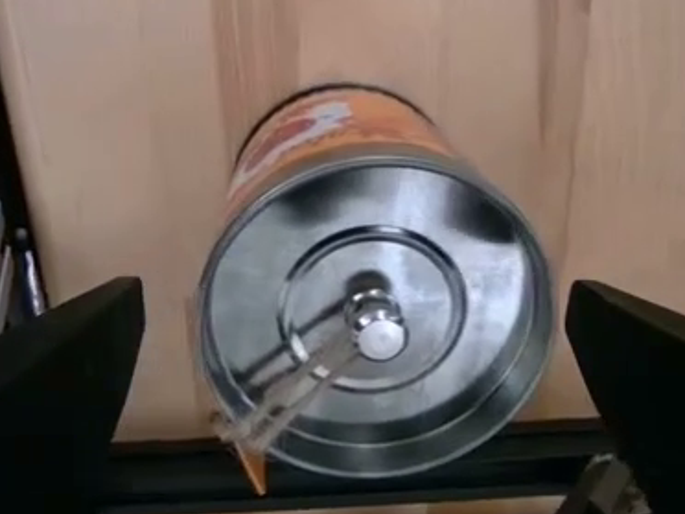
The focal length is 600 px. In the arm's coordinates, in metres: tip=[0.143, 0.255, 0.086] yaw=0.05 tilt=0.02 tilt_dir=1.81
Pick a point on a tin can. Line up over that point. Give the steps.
Tin can: at (376, 251)
Spot straight below the gripper: (357, 264)
Error right in the picture ≈ 0.003 m
Error up in the picture ≈ 0.003 m
Picture right, in the arm's axes = (cos(yaw), sin(yaw)) = (cos(0.05), sin(0.05)) = (0.999, 0.050)
Picture up, in the arm's axes = (-sin(yaw), cos(yaw)) = (-0.050, 0.999)
Move = error right · picture right + error up · picture up = 0.003 · (0.999, 0.050) + 0.003 · (-0.050, 0.999) = (0.003, 0.003) m
New position = tip + move = (0.143, 0.255) + (0.003, 0.003) = (0.146, 0.258) m
Distance to move = √(0.003² + 0.003²) = 0.004 m
Lined up already (within 0.02 m)? 0.004 < 0.02, so yes
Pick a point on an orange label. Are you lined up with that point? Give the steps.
Orange label: at (339, 116)
Spot straight below the gripper: (357, 264)
Error right in the picture ≈ -0.003 m
Error up in the picture ≈ 0.024 m
Picture right, in the arm's axes = (cos(yaw), sin(yaw)) = (cos(0.05), sin(0.05)) = (0.999, 0.050)
Picture up, in the arm's axes = (-sin(yaw), cos(yaw)) = (-0.050, 0.999)
Move = error right · picture right + error up · picture up = -0.003 · (0.999, 0.050) + 0.024 · (-0.050, 0.999) = (-0.004, 0.024) m
New position = tip + move = (0.143, 0.255) + (-0.004, 0.024) = (0.139, 0.279) m
Distance to move = √((-0.004)² + 0.024²) = 0.024 m
Lined up (within 0.02 m)? 0.024 ≥ 0.02, so no
